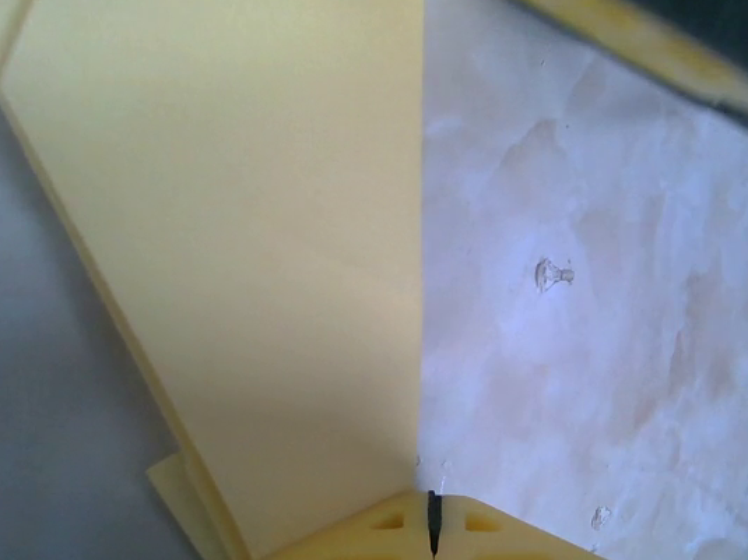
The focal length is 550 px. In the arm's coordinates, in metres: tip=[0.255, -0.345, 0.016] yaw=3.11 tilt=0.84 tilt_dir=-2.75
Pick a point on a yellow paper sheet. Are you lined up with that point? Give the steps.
Yellow paper sheet: at (220, 137)
Going straight down, the gripper lands at: (418, 516)
Error right in the image: about -0.033 m
Error up in the image: about 0.060 m
Image right, in the arm's axes = (cos(yaw), sin(yaw)) = (cos(3.11), sin(3.11)) = (-1.000, 0.032)
Image up, in the arm's axes = (-sin(yaw), cos(yaw)) = (-0.032, -1.000)
Move = error right * image right + error up * image up = -0.033 * (-1.000, 0.032) + 0.060 * (-0.032, -1.000) = (0.031, -0.061) m
Target = tip + move = (0.255, -0.345) + (0.031, -0.061) = (0.286, -0.406) m
Distance to move = sqrt(0.031^2 + (-0.061)^2) = 0.068 m
Lined up (within 0.02 m)? 0.068 >= 0.02, so no
